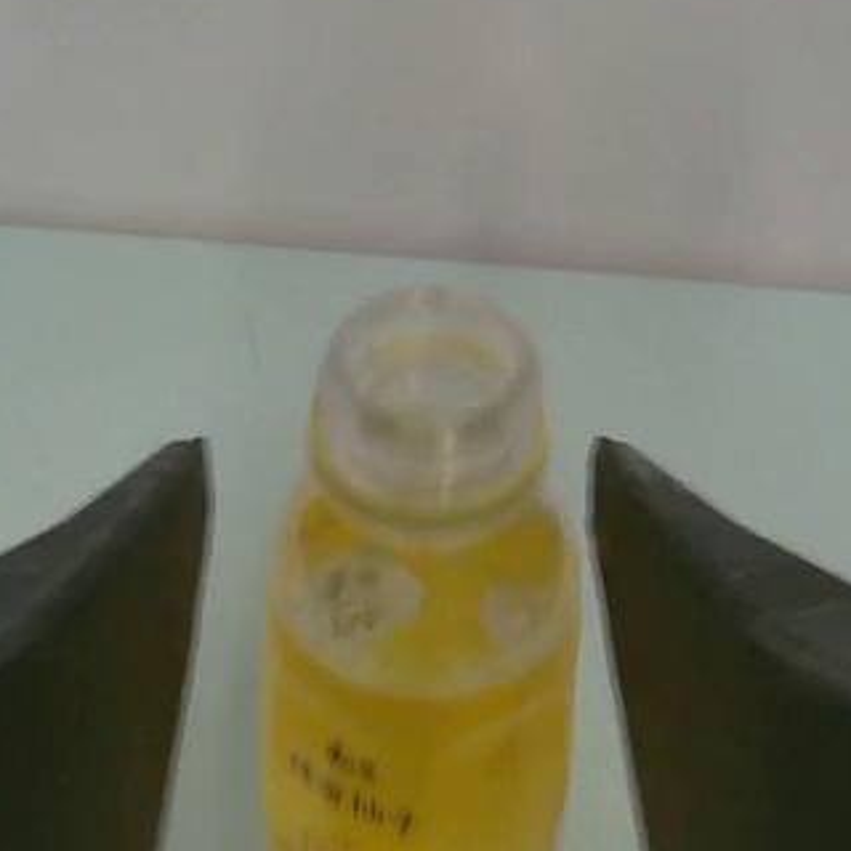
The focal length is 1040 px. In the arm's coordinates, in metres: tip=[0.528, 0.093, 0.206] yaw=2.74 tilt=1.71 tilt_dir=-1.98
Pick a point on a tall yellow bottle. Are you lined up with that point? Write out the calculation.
Tall yellow bottle: at (421, 668)
Going straight down, the gripper lands at: (397, 467)
Offset right in the picture ≈ 0.004 m
Offset up in the picture ≈ -0.024 m
Picture right, in the arm's axes = (cos(yaw), sin(yaw)) = (cos(2.74), sin(2.74)) = (-0.920, 0.391)
Picture up, in the arm's axes = (-sin(yaw), cos(yaw)) = (-0.391, -0.920)
Move = offset right × picture right + offset up × picture up = 0.004 × (-0.920, 0.391) + (-0.024) × (-0.391, -0.920) = (0.006, 0.024) m
New position = tip + move = (0.528, 0.093) + (0.006, 0.024) = (0.534, 0.117) m
Distance to move = √(0.006² + 0.024²) = 0.025 m
Lined up (within 0.02 m)? 0.025 ≥ 0.02, so no
